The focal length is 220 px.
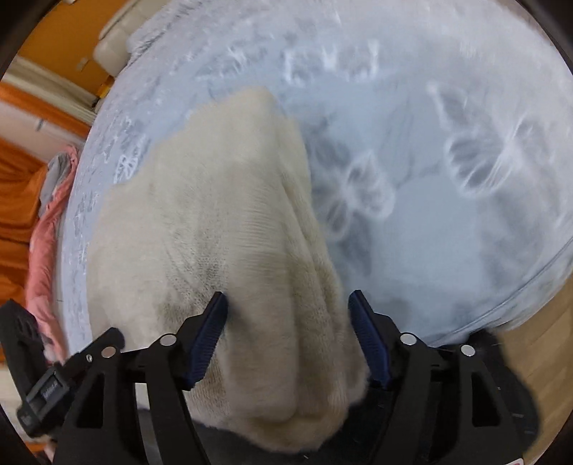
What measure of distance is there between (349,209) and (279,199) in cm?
5.6

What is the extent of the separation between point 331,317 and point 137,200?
0.178 meters

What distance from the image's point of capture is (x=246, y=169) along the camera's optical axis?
0.124 metres

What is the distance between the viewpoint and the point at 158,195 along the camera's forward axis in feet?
0.487

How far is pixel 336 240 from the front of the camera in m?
0.152

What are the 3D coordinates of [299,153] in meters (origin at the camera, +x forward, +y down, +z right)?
(0.148, -0.061, 0.008)

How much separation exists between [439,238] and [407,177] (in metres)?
0.049

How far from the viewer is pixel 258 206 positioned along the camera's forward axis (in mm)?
118

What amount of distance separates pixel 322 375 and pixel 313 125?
18.9 cm

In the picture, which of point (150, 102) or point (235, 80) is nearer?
point (235, 80)

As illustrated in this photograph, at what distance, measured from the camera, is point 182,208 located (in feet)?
0.452

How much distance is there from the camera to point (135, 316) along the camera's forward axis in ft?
0.438

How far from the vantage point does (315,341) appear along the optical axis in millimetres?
106

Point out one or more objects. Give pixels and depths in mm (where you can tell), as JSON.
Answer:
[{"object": "pink cloth", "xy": [42, 243]}, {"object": "butterfly-print bedspread", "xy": [447, 221], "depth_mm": 123}, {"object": "garment", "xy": [222, 232], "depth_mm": 121}]

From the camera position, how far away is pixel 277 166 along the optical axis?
0.130 metres

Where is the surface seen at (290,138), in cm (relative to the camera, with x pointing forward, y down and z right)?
(14.9, -7.3, 0.2)

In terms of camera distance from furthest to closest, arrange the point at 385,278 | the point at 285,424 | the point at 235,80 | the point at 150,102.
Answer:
the point at 150,102 → the point at 235,80 → the point at 385,278 → the point at 285,424

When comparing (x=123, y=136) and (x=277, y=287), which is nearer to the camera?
(x=277, y=287)
